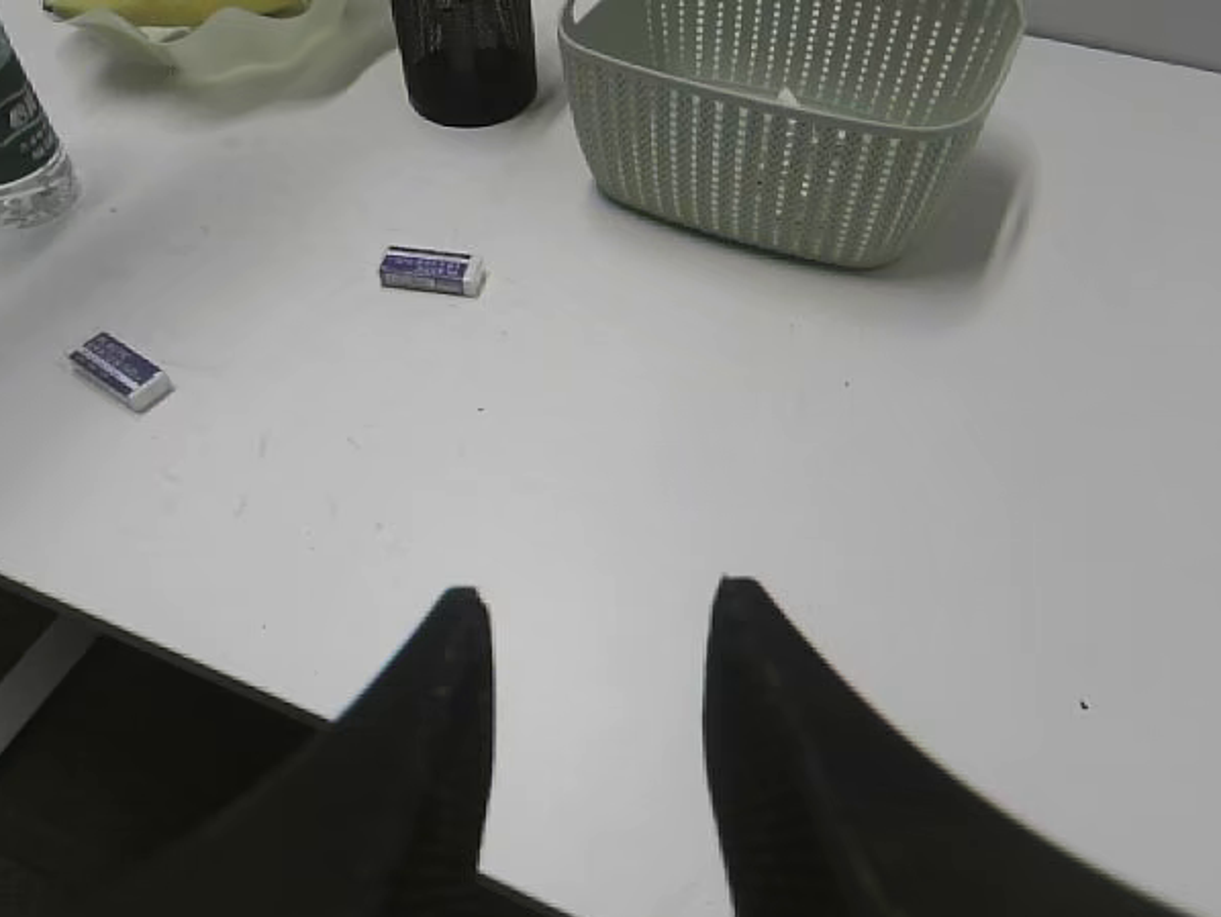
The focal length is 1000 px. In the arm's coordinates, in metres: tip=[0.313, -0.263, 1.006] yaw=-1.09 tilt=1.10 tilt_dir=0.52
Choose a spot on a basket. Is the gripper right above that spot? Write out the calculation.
Basket: at (793, 123)
Where the gripper would land: below the picture
Error right in the picture ≈ 0.078 m
Error up in the picture ≈ 0.322 m
Picture right, in the arm's axes = (cos(yaw), sin(yaw)) = (cos(-1.09), sin(-1.09)) = (0.462, -0.887)
Picture up, in the arm's axes = (-sin(yaw), cos(yaw)) = (0.887, 0.462)
Move = error right × picture right + error up × picture up = 0.078 × (0.462, -0.887) + 0.322 × (0.887, 0.462) = (0.322, 0.080) m
Target = tip + move = (0.313, -0.263) + (0.322, 0.080) = (0.635, -0.183) m
Length of the move = √(0.322² + 0.080²) = 0.332 m
Lined up (within 0.02 m)? 0.332 ≥ 0.02, so no
